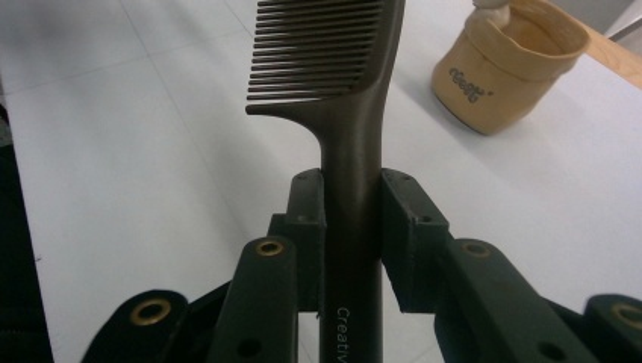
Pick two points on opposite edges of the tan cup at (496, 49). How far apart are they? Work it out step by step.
Real size ≈ 7.4 cm
Endpoints: (466, 20), (542, 94)
Apparent size = √((542 - 466)² + (94 - 20)²) = 106 px
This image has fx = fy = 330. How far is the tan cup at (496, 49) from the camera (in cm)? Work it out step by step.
Depth = focal length × real size / apparent size = 330 × 7.4 / 106 = 23.0 cm
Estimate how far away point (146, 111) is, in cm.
25.3
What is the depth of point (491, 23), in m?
0.216
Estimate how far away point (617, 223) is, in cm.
23.4
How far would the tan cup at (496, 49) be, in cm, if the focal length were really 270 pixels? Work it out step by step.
Depth = focal length × real size / apparent size = 270 × 7.4 / 106 = 18.8 cm
